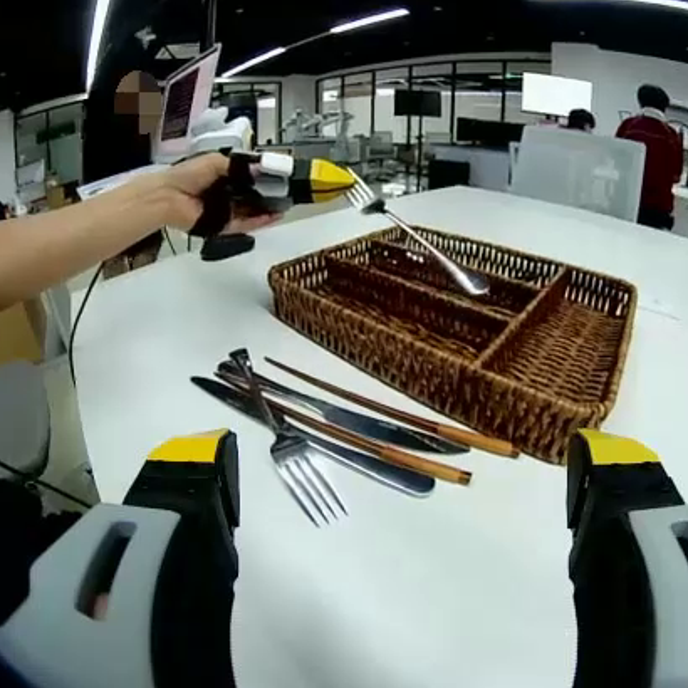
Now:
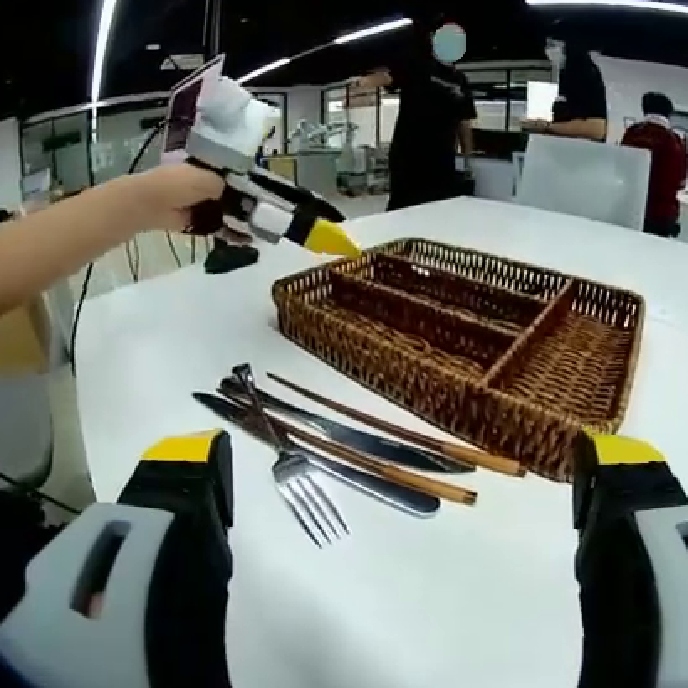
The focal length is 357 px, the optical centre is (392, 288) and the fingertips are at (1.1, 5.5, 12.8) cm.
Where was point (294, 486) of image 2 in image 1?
[292, 468]
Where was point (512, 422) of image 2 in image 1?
[505, 404]
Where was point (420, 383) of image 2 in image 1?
[415, 366]
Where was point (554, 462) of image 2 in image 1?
[547, 444]
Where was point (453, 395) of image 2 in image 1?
[448, 377]
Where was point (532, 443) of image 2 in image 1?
[525, 425]
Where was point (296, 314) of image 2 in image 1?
[292, 299]
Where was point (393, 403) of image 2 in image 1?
[388, 386]
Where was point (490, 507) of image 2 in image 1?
[485, 487]
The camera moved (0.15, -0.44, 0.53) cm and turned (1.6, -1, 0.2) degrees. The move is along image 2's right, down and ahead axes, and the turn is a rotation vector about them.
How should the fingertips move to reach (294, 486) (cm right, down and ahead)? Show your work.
In image 1: (292, 468)
Lens distortion: too large to triangulate
Depth ~ 19.8 cm
Right of the camera ~ -6.4 cm
Down from the camera ~ 12.8 cm
From the fingertips = (right, down, depth) - fingertips = (-6.4, 12.8, 19.8) - (1.1, 5.5, 12.8) = (-7.5, 7.3, 7.0) cm
Between the fingers? no
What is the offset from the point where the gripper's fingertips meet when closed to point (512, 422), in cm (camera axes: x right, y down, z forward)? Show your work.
In image 1: (505, 404)
Lens distortion: too large to triangulate
Depth ~ 21.3 cm
Right of the camera ~ 7.8 cm
Down from the camera ~ 8.8 cm
From the fingertips = (right, down, depth) - fingertips = (7.8, 8.8, 21.3) - (1.1, 5.5, 12.8) = (6.7, 3.3, 8.5) cm
Between the fingers? no
